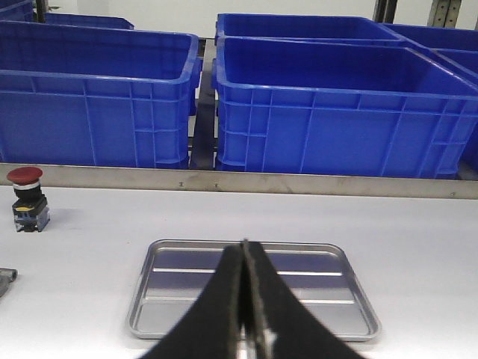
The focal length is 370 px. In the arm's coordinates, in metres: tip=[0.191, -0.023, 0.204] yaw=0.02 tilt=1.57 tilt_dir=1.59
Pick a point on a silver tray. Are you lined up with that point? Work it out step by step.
Silver tray: at (320, 290)
Spot straight below the gripper: below the image
Offset right in the image ≈ 0.097 m
Offset up in the image ≈ 0.231 m
Image right, in the arm's axes = (cos(yaw), sin(yaw)) = (cos(0.02), sin(0.02)) = (1.000, 0.020)
Image up, in the arm's axes = (-sin(yaw), cos(yaw)) = (-0.020, 1.000)
Move = offset right × image right + offset up × image up = 0.097 × (1.000, 0.020) + 0.231 × (-0.020, 1.000) = (0.092, 0.233) m
New position = tip + move = (0.191, -0.023) + (0.092, 0.233) = (0.283, 0.210) m
Distance to move = √(0.092² + 0.233²) = 0.251 m
Lined up (within 0.02 m)? 0.251 ≥ 0.02, so no
